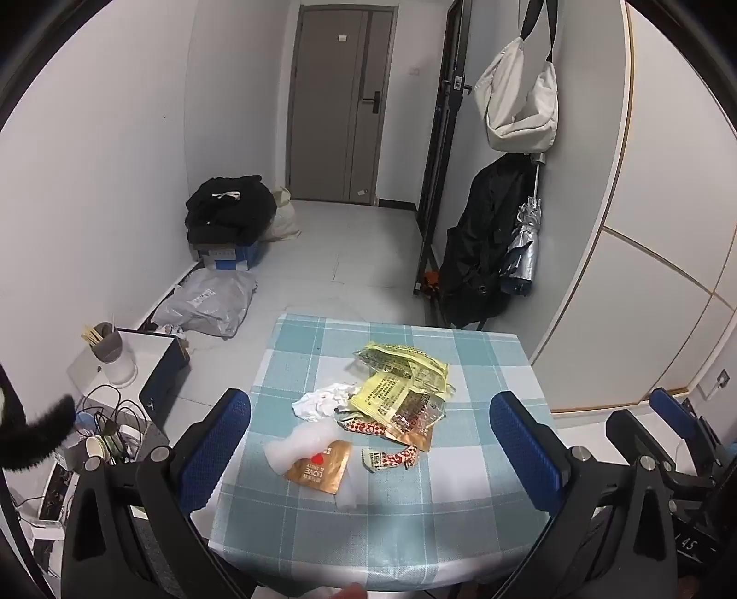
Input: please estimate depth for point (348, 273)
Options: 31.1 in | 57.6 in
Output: 57.6 in
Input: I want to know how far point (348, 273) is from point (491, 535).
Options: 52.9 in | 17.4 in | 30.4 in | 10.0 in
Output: 52.9 in
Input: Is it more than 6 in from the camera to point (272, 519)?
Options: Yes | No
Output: Yes
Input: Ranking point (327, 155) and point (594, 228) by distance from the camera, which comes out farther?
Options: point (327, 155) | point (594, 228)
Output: point (327, 155)
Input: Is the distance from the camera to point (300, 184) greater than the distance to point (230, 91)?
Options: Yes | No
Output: Yes
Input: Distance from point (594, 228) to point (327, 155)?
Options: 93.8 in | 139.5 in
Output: 93.8 in
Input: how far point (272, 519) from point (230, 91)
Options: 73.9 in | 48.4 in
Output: 73.9 in
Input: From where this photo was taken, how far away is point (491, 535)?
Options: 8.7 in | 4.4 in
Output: 8.7 in
